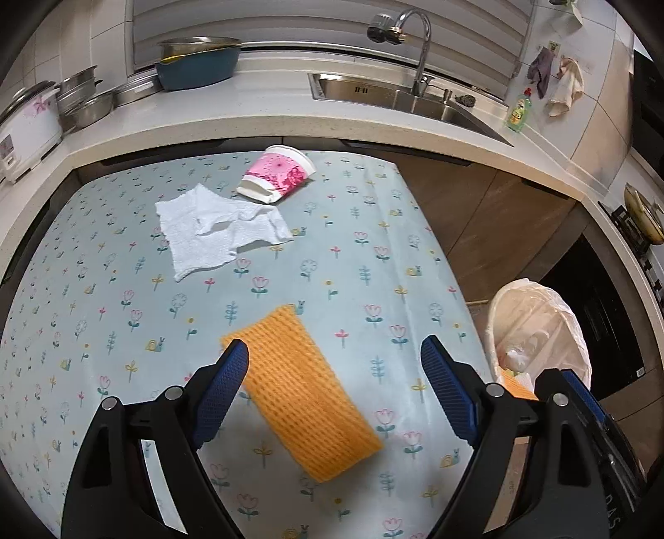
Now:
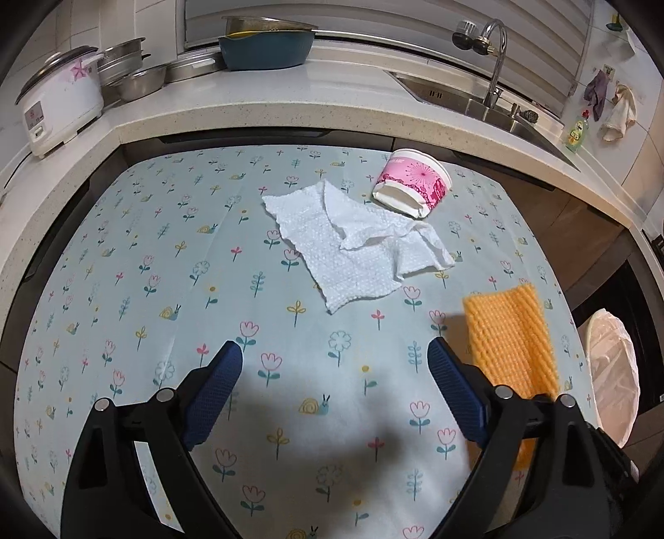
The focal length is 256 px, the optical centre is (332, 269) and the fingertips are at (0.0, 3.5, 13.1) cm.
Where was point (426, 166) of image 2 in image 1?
[286, 157]
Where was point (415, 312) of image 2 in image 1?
[240, 278]
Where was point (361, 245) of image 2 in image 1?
[210, 230]
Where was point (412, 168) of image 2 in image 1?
[271, 162]
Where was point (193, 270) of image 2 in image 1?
[106, 260]
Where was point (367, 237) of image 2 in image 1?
[213, 223]
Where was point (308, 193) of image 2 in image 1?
[188, 195]
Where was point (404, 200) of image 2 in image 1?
[258, 190]
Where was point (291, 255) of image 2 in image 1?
[164, 243]
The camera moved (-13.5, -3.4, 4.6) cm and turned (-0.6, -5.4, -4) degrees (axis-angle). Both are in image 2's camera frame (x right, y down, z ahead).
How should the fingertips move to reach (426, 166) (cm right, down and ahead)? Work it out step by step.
Same point in image 1: (286, 157)
Lens distortion: too large to triangulate
Depth by eye ≈ 27.5 cm
Right of the camera ≈ 11.3 cm
Down from the camera ≈ -12.3 cm
From the fingertips = (right, down, depth) − fingertips = (11.3, -12.3, 27.5) − (0.0, 3.5, 13.1) = (11.3, -15.8, 14.4) cm
Between the fingers? no
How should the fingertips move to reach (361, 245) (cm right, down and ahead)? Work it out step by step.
Same point in image 1: (210, 230)
Lens distortion: too large to triangulate
Depth by eye ≈ 22.8 cm
Right of the camera = (x − centre x) × depth / focal length = (361 − 332) × 22.8 / 256 = 2.6 cm
Down from the camera = (y − centre y) × depth / focal length = (245 − 269) × 22.8 / 256 = -2.1 cm
From the fingertips = (right, down, depth) − fingertips = (2.6, -2.1, 22.8) − (0.0, 3.5, 13.1) = (2.6, -5.6, 9.7) cm
Between the fingers? no
